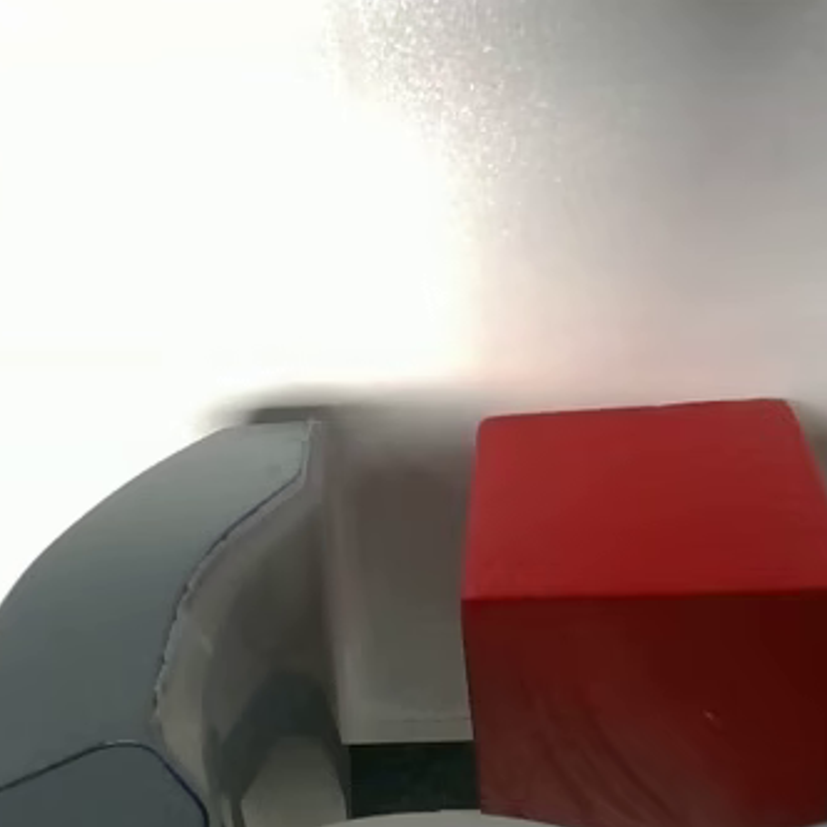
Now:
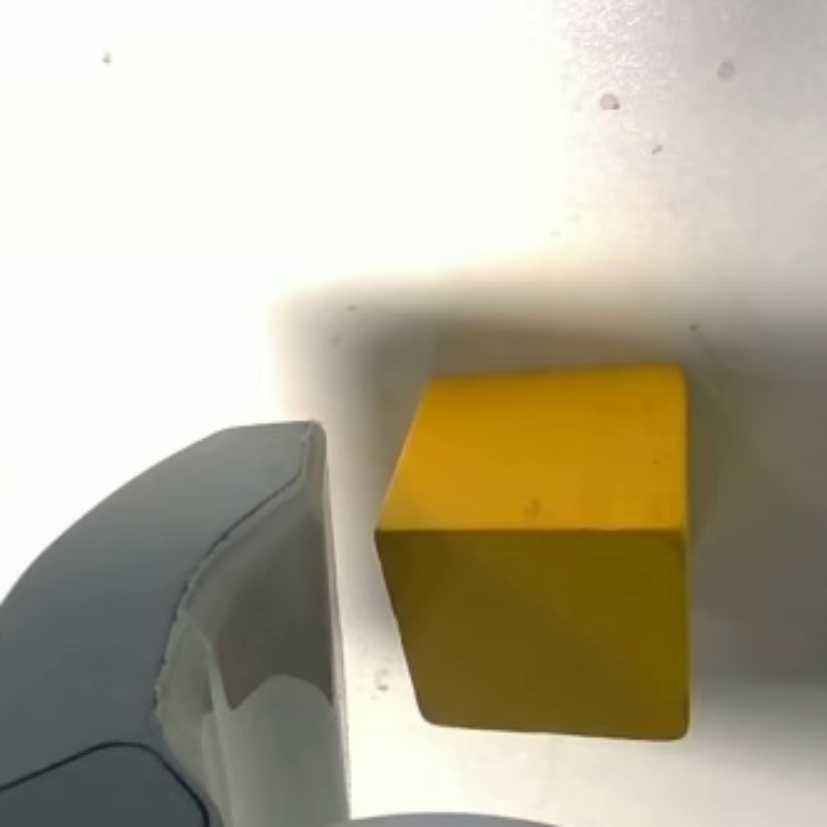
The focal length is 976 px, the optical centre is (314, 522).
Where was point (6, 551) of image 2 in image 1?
out of view
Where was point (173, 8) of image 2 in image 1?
out of view
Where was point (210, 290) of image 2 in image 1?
out of view
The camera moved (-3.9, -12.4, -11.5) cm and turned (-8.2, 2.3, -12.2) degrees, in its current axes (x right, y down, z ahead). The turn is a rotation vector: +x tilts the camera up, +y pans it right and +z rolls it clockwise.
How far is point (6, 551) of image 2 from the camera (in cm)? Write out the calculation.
Same point in image 1: out of view, so can't triangulate
Depth: about 22.1 cm
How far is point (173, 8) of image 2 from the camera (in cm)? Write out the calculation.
Same point in image 1: out of view, so can't triangulate
Depth: about 13.5 cm
